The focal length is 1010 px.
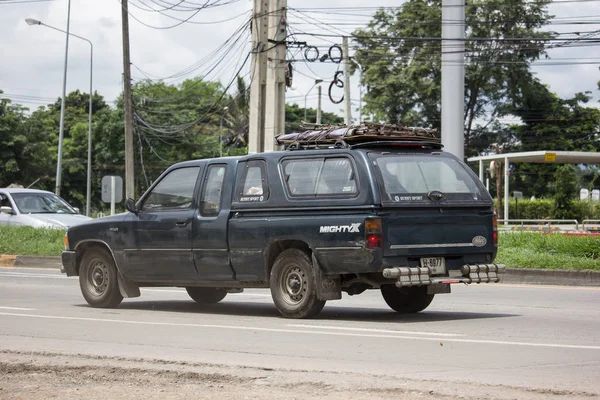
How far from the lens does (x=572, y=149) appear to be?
68.4 m

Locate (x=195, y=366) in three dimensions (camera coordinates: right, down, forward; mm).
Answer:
(-774, 1234, 7449)

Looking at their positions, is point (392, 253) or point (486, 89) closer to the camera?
point (392, 253)

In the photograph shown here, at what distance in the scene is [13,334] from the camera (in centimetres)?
969

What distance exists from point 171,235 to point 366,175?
2835 millimetres

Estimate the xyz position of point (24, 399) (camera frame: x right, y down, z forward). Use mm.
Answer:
(-1740, 1260, 6348)

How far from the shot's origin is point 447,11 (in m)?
25.6

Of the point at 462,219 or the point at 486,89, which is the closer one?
the point at 462,219

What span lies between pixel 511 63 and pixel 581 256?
43408 mm

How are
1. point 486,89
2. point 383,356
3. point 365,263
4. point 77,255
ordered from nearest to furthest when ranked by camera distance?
point 383,356 → point 365,263 → point 77,255 → point 486,89

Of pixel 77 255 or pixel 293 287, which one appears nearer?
pixel 293 287

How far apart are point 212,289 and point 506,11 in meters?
50.1

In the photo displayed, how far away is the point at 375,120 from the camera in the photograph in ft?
210

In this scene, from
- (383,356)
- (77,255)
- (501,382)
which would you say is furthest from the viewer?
(77,255)

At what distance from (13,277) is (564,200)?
38.2m

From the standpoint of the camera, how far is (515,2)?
5916cm

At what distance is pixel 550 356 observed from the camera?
7.89m

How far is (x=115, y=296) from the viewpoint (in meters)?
12.8

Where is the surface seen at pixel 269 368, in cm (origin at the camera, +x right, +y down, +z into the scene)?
(-22, 123, 733)

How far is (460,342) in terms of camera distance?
870 centimetres

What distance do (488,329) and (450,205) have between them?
1491 millimetres

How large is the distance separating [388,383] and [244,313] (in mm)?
5446

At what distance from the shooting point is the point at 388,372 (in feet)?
23.3
